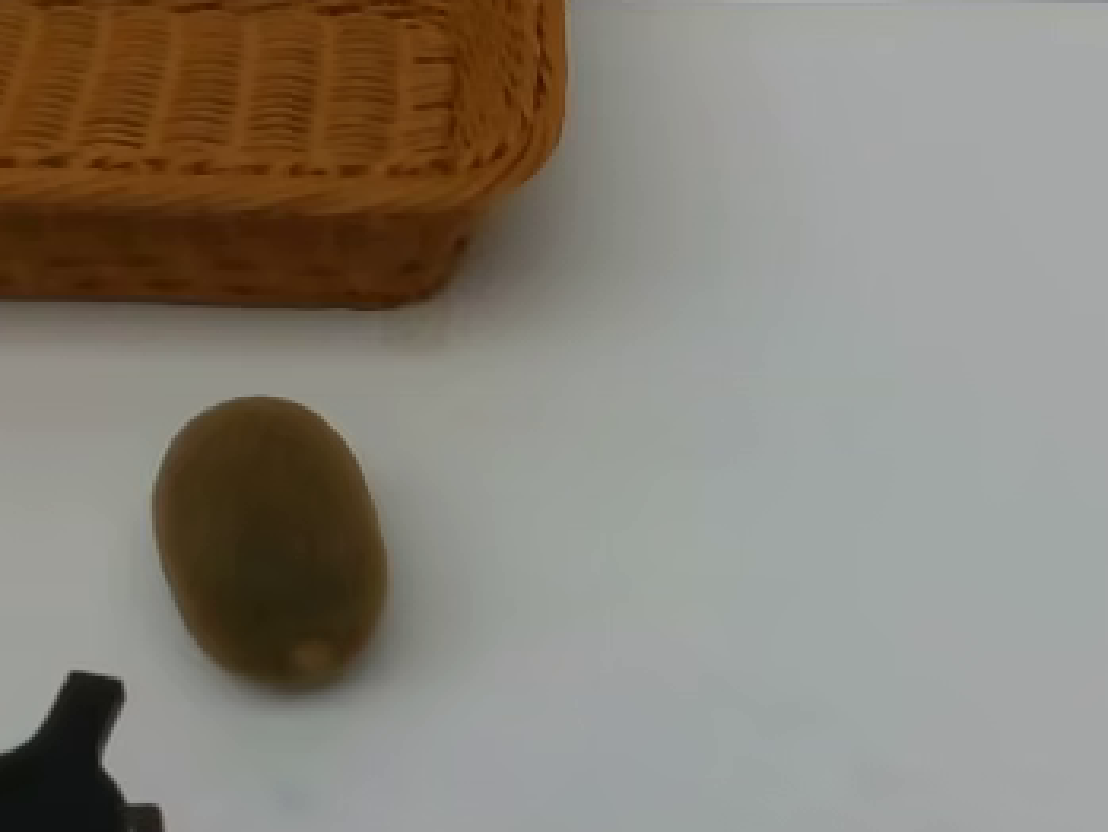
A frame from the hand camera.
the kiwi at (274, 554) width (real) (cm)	5.2
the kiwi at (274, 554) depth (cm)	44.3
